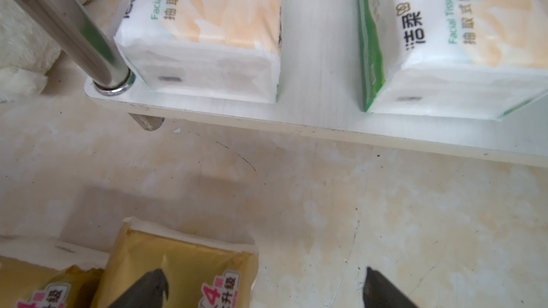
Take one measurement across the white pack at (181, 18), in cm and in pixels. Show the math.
True size: about 8.1 cm
Edges: (124, 15), (280, 24)
Apparent size = sqrt((280 - 124)^2 + (24 - 15)^2) = 156 px
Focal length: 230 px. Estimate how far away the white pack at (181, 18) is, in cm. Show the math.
Depth = focal length * true size / apparent size = 230 * 8.1 / 156 = 11.9 cm
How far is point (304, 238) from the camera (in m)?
0.202
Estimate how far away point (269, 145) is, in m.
0.230
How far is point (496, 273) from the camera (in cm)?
19.4
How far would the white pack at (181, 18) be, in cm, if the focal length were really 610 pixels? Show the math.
Depth = focal length * true size / apparent size = 610 * 8.1 / 156 = 31.7 cm
